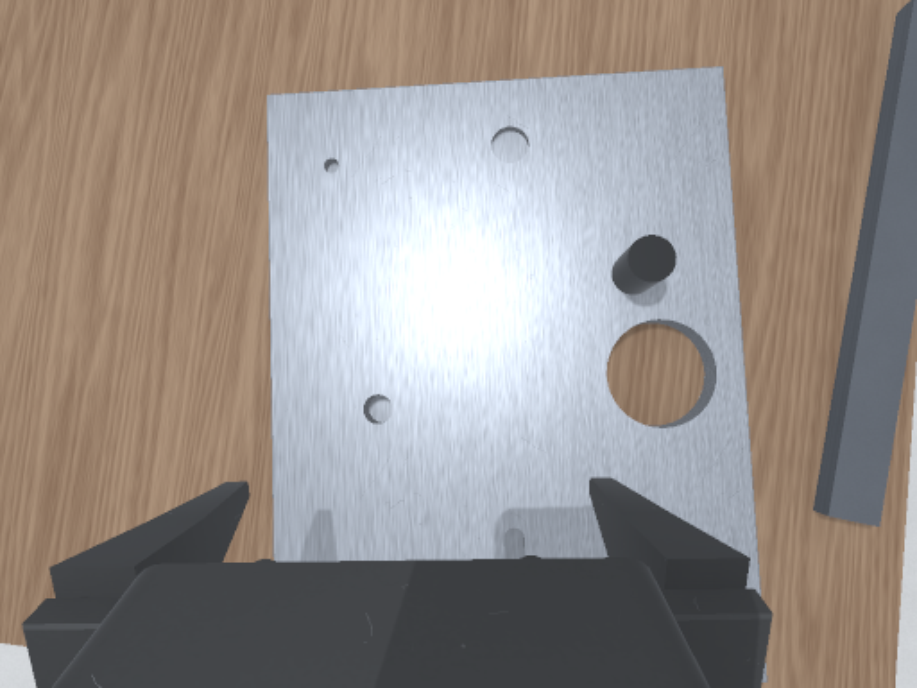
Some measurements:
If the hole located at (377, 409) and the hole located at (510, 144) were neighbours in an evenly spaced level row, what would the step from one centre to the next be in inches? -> 3.9
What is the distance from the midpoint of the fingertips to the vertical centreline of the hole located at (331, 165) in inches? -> 4.1
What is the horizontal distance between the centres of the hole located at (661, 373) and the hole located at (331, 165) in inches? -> 5.2
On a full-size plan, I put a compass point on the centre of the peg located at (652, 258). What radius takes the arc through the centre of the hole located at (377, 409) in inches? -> 3.8
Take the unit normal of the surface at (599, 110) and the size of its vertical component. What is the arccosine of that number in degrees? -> 0
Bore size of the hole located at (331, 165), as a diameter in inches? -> 0.2
